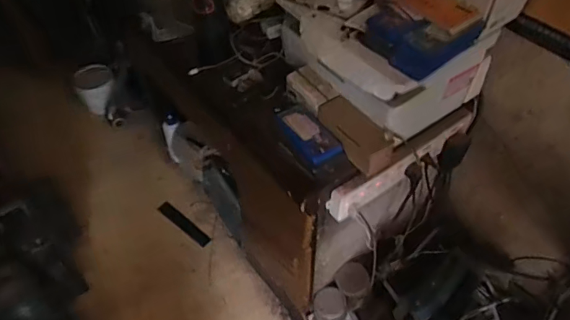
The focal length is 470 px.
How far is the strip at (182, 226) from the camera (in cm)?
162.6
